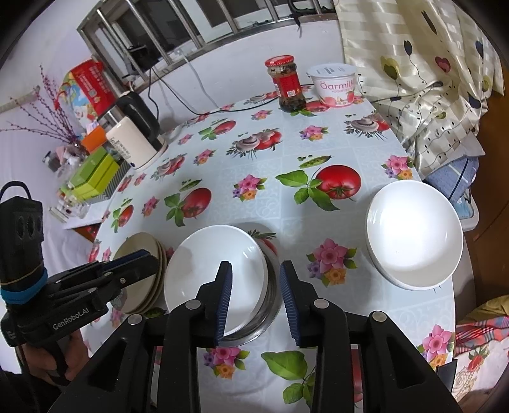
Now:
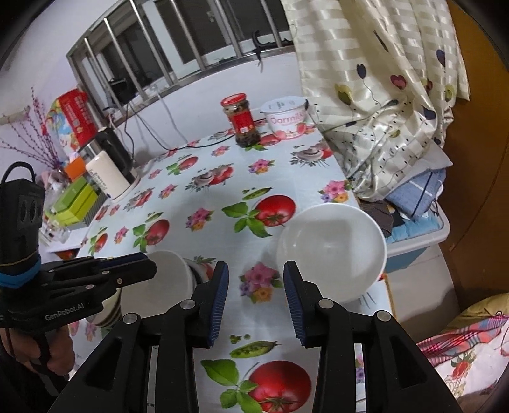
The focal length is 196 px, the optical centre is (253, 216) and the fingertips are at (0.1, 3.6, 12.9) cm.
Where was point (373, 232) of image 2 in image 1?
[450, 215]
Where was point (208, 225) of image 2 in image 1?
[262, 195]
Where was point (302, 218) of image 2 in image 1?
[387, 193]
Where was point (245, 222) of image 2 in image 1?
[306, 193]
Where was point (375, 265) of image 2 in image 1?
[450, 248]
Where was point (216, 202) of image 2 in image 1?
[267, 169]
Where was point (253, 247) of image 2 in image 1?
[320, 221]
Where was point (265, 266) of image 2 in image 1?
[335, 243]
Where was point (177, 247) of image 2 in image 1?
[225, 220]
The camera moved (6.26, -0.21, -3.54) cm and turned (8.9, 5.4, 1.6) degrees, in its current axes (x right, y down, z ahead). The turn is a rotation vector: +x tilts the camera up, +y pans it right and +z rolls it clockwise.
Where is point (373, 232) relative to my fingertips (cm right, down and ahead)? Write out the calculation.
Match in image 1: (450, 215)
Lens distortion: too large to triangulate
Depth ≈ 17.2 cm
Right of the camera ≈ 12.2 cm
Down from the camera ≈ 1.7 cm
From the fingertips = (right, down, depth) - fingertips = (12.2, 1.7, 17.2) - (0.1, 3.6, 12.9) = (12.1, -1.9, 4.3) cm
Would the fingertips close on that exact spot? no
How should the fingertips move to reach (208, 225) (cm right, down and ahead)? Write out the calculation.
Match in image 1: (262, 195)
Lens distortion: small
With the camera's turn undone = (262, 195) rotated by (-8.9, -5.4, -1.6) degrees = (243, 226)
Disparity in x = 243 - 208 = 35 px
Pixels from centre = 243 - 253 = -10 px
Depth = (focal length * move right - pixels from centre * move ahead) / disparity = (196 * 6.26 - (-10) * (-3.54)) / 35 = (1226.96 - 35.4) / 35 = 1191.56 / 35 = 34.0 cm
Right of the camera ≈ -8.0 cm
Down from the camera ≈ 1.7 cm
From the fingertips = (right, down, depth) - fingertips = (-8.0, 1.7, 34.0) - (0.1, 3.6, 12.9) = (-8.1, -1.9, 21.1) cm
Would the fingertips close on that exact spot? no
